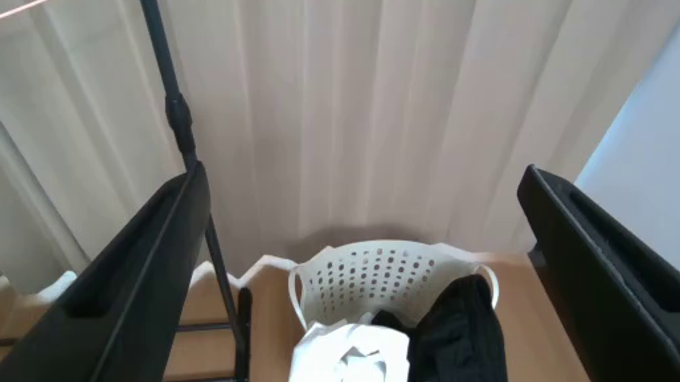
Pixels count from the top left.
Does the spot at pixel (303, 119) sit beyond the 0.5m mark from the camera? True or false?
true

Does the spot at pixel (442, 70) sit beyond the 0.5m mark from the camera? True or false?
true

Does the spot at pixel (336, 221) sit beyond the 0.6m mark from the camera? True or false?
true

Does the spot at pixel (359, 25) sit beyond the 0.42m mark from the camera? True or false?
true

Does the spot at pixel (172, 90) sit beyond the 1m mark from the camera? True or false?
false

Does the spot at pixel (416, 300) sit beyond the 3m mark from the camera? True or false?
false

